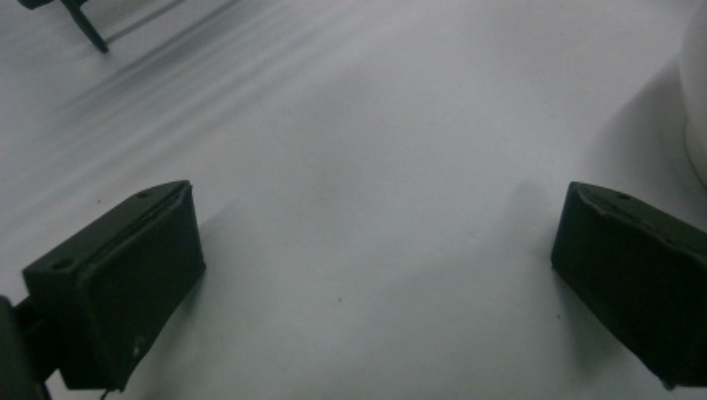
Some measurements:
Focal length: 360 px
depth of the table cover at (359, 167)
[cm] 10.9 centimetres or so.
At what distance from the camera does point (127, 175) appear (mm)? About 107 millimetres.
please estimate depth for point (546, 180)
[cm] It's 10.9 centimetres away.
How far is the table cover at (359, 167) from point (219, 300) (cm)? Around 5.4 centimetres.
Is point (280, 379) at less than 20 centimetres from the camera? yes
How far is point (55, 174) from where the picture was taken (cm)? 10.7 centimetres, roughly.
